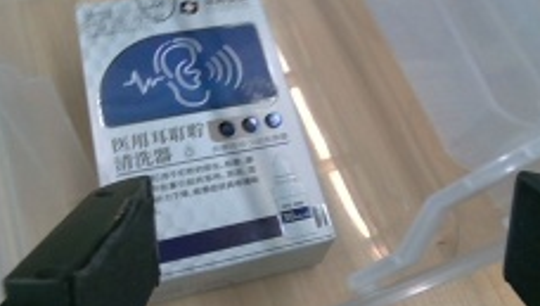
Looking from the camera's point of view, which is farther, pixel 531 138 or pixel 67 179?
pixel 531 138

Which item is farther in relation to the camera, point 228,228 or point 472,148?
point 472,148

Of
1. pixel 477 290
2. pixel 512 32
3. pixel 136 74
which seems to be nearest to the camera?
pixel 136 74

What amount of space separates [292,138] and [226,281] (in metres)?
0.066

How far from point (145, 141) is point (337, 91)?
0.114 m

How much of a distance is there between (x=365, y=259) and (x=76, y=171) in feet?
0.463

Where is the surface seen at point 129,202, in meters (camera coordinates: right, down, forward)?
(-0.023, 0.008, 0.086)

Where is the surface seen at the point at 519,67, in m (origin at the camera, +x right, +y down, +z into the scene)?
(0.148, -0.050, 0.300)

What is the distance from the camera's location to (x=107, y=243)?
0.246ft

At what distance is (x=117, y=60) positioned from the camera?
0.223 m

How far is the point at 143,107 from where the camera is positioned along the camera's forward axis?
215 millimetres

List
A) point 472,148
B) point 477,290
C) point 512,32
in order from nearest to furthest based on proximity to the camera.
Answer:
1. point 477,290
2. point 472,148
3. point 512,32

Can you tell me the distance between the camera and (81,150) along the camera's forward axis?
24.6 cm

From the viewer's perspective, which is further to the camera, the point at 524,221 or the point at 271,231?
the point at 271,231

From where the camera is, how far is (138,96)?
0.711 feet

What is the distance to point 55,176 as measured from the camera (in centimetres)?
24.0

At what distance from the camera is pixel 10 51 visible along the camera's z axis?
0.264 meters

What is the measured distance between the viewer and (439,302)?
0.236 metres

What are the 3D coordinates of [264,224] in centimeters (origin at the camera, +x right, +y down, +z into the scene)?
(-0.2, 2.8, 20.0)

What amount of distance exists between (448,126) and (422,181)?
38 mm

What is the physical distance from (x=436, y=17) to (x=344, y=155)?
11.2 cm

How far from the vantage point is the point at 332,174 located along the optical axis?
0.842ft

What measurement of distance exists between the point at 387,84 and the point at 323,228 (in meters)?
0.114
